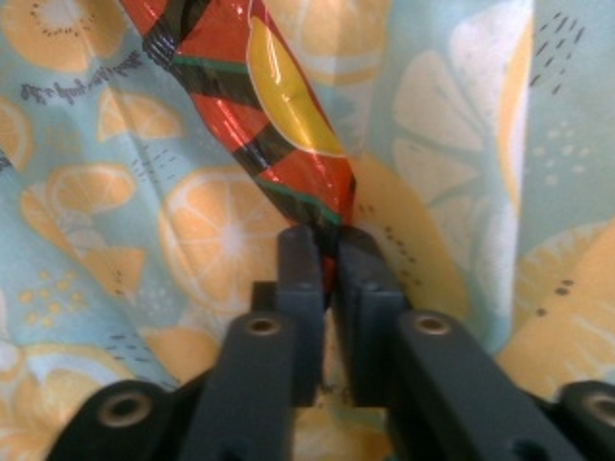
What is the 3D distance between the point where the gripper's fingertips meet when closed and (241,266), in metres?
0.030

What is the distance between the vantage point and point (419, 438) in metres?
0.062

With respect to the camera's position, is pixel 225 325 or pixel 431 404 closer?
pixel 431 404

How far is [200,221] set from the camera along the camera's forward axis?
0.135 m

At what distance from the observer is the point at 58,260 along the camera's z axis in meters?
0.128

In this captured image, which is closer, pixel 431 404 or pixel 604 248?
pixel 431 404

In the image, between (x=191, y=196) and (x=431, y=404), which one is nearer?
(x=431, y=404)

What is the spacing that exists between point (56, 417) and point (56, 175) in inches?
2.99

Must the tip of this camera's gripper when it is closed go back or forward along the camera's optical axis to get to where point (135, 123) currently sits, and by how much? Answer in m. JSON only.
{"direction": "forward", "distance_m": 0.028}

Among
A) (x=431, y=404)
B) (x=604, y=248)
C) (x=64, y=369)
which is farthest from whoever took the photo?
(x=604, y=248)

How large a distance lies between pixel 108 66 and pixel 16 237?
0.066 m

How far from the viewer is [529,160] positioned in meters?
0.145

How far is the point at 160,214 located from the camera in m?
0.135

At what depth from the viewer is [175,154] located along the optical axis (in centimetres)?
14.0

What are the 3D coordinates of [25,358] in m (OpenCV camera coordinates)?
(-0.084, 0.038, 0.119)

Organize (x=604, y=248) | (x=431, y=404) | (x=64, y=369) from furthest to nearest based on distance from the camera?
(x=604, y=248)
(x=64, y=369)
(x=431, y=404)

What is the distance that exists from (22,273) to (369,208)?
10.7cm

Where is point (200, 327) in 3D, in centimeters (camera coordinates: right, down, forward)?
(-3.4, 3.0, 12.9)

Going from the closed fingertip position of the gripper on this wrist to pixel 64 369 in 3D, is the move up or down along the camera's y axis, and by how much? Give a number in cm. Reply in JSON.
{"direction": "down", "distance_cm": 3.5}

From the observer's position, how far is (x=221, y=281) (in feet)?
0.435

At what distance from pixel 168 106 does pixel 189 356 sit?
85 mm

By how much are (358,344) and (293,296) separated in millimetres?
14

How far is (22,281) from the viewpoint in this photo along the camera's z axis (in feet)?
0.404

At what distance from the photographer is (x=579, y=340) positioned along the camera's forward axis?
0.449 feet

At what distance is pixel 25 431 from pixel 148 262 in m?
0.059

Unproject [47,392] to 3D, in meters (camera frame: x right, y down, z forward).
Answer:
(-0.076, 0.048, 0.117)

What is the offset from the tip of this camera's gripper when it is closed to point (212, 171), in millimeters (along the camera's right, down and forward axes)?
(-34, -26, 27)
